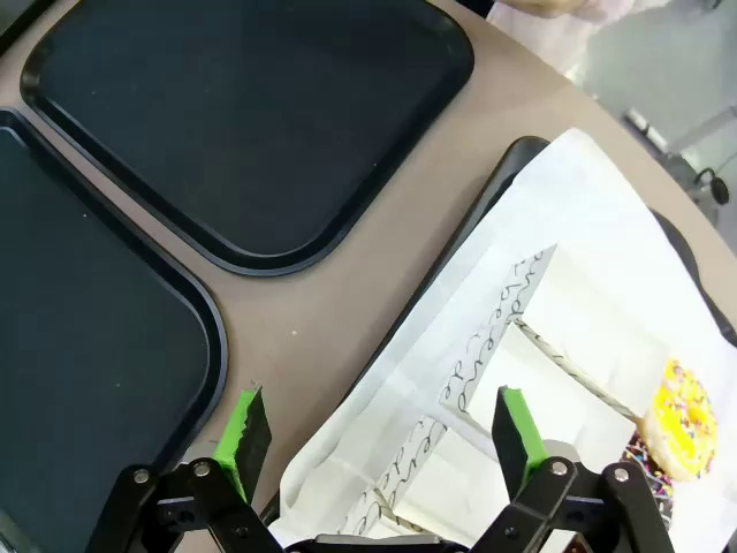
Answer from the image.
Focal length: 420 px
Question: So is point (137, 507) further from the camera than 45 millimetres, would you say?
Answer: yes

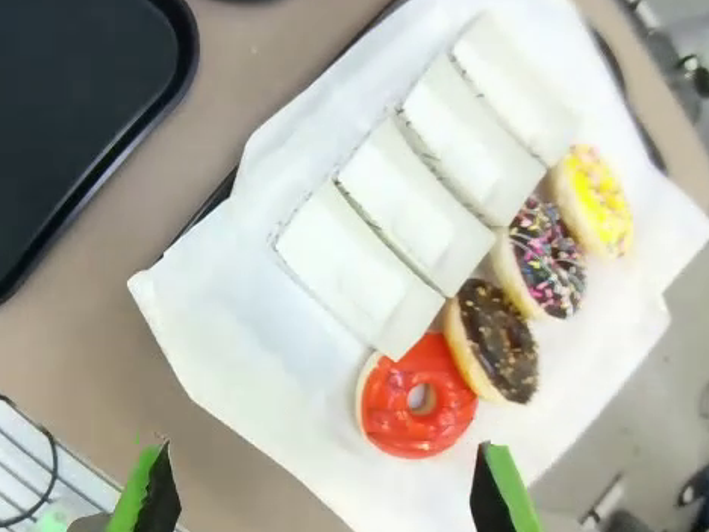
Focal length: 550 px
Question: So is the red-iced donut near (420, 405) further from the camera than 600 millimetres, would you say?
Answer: no

